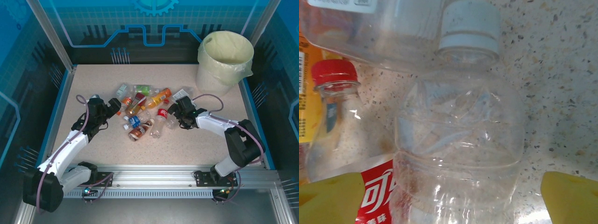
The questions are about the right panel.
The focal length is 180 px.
Query: Check whether the red-capped bottle located at [341, 126] lies right of the TCP. Answer yes or no.
Result: no
Query: How much does the wrist need to advance for the fingertips to be even with the red-capped bottle located at [341, 126]?
Result: 0.095 m
